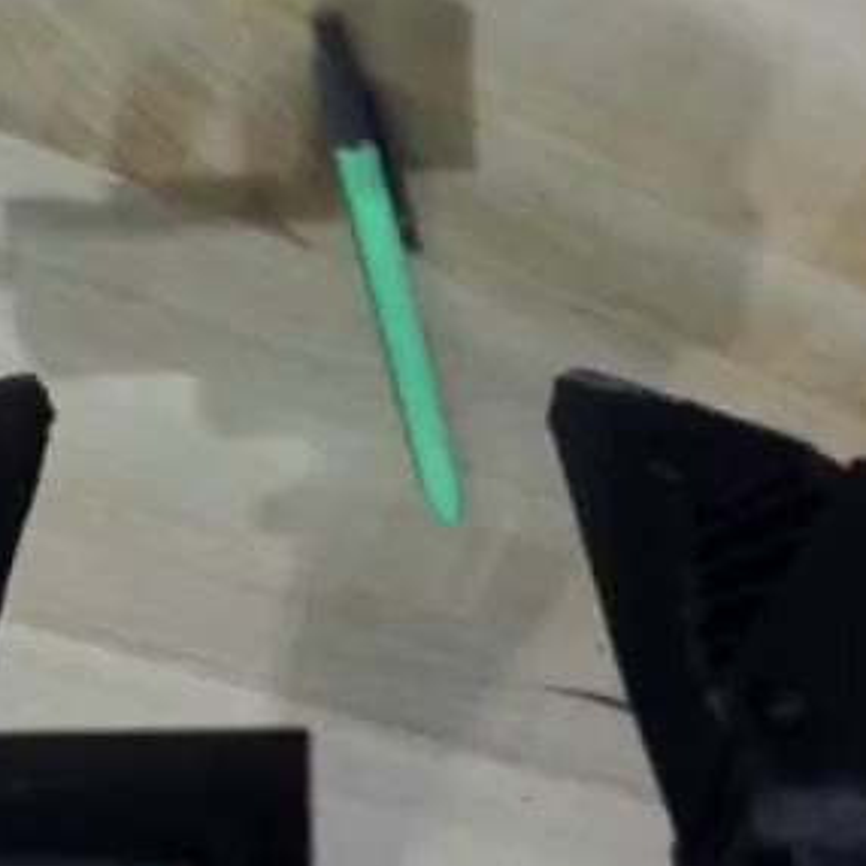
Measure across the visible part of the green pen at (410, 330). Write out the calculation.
Real size: about 14.0 cm
Endpoints: (325, 15), (460, 512)
Size in the image = sqrt((460 - 325)^2 + (512 - 15)^2) = 515 px
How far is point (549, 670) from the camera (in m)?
0.342
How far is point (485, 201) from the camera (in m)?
0.283
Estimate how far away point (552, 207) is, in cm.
28.5
